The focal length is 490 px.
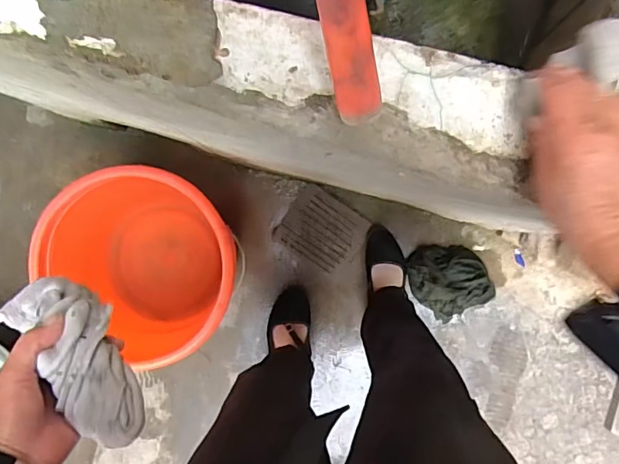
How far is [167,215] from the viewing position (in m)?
1.013

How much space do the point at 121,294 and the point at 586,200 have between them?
2.984 feet

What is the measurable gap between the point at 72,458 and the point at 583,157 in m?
1.227

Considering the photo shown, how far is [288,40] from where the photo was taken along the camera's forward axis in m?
0.395

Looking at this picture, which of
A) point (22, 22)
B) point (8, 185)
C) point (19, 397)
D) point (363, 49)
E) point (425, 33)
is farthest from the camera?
point (8, 185)

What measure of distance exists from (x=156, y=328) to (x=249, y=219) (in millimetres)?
303

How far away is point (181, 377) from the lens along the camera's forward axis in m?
1.112

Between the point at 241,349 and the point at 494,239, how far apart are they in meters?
0.616

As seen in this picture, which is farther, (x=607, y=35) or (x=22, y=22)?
(x=22, y=22)

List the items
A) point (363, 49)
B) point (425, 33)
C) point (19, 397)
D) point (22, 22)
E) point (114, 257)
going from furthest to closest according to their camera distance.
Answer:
point (114, 257), point (425, 33), point (22, 22), point (19, 397), point (363, 49)

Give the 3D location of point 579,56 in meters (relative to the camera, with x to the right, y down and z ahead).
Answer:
(0.213, -0.139, 0.380)

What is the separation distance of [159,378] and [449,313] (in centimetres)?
66.0

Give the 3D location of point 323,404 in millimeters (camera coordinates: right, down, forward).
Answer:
(33, 385, 1092)

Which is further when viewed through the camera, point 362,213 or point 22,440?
point 362,213

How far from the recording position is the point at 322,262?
1105mm

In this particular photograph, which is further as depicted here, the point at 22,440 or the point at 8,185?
the point at 8,185

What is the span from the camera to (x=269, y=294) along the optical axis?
1.105 metres

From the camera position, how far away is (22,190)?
3.800 feet

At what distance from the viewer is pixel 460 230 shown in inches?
42.86

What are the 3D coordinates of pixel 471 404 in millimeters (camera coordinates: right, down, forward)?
(217, 231, 650)

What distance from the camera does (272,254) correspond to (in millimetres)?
1106

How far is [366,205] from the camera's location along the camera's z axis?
43.02 inches

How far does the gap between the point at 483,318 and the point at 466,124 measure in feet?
2.634
